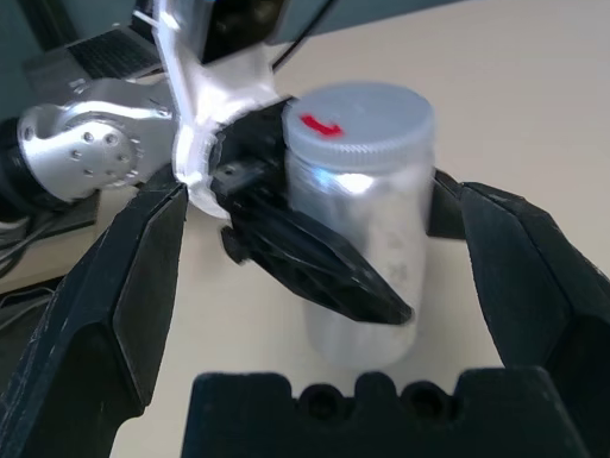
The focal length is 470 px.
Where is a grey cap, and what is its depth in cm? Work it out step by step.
Pixel: (348, 125)
Endpoints: (284, 132), (432, 120)
Apparent size = √((432 - 284)² + (132 - 120)²) = 148 px
Actual size ≈ 5.2 cm
Distance = focal length × actual size / apparent size = 470 × 5.2 / 148 = 16.5 cm
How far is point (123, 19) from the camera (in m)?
1.106
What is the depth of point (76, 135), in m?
0.265
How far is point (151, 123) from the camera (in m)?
0.273
